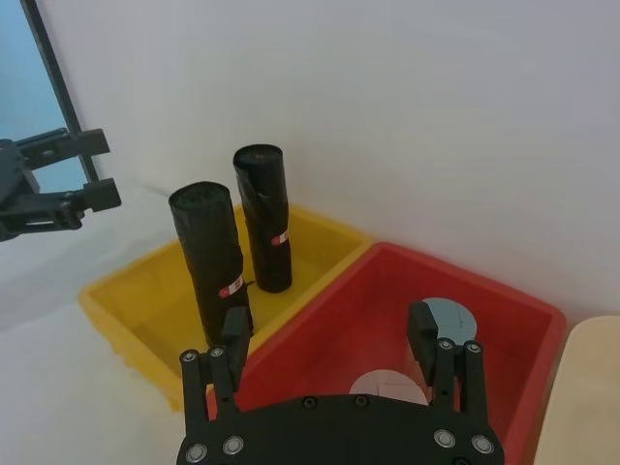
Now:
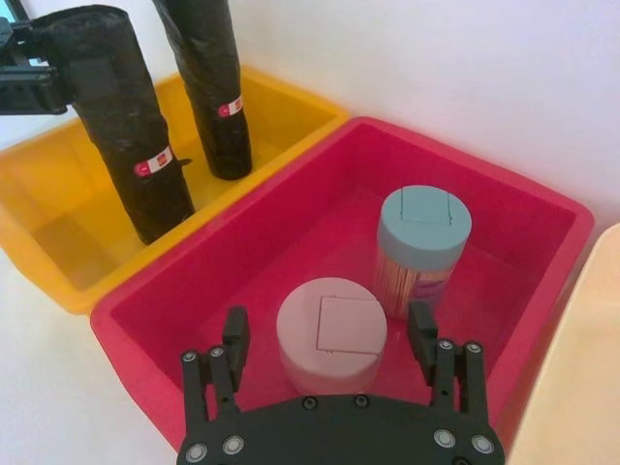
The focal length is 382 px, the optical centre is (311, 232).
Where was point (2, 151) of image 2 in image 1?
[107, 276]
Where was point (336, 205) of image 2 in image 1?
[364, 312]
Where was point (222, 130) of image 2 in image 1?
[272, 255]
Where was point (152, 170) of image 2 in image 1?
[230, 292]
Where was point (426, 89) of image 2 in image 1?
[429, 223]
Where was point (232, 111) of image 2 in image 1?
[281, 241]
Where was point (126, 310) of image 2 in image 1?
hidden
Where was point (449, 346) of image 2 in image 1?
on the gripper
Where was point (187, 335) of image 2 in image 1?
hidden
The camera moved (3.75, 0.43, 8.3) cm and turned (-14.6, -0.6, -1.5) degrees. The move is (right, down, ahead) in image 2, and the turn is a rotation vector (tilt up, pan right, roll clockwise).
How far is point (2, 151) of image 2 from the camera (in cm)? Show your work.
Match in image 1: (107, 276)
Lens distortion: small
With the camera's turn undone = (107, 276) rotated by (14.6, 0.6, 1.5) degrees = (111, 173)
Disparity in x = 111 - 2 = 109 px
Pixels from centre = 111 - 311 = -200 px
Depth = (focal length · move right - pixels from centre · move ahead) / disparity = (382 · 3.75 - (-200) · 8.3) / 109 = (1432.5 - (-1660)) / 109 = 3092.5 / 109 = 28.4 cm
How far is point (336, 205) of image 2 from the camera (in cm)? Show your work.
Match in image 1: (364, 312)
Lens distortion: small
With the camera's turn undone = (364, 312) rotated by (14.6, 0.6, 1.5) degrees = (366, 215)
Disparity in x = 366 - 336 = 30 px
Pixels from centre = 366 - 311 = 55 px
Depth = (focal length · move right - pixels from centre · move ahead) / disparity = (382 · 3.75 - 55 · 8.3) / 30 = (1432.5 - 456.5) / 30 = 976 / 30 = 32.5 cm
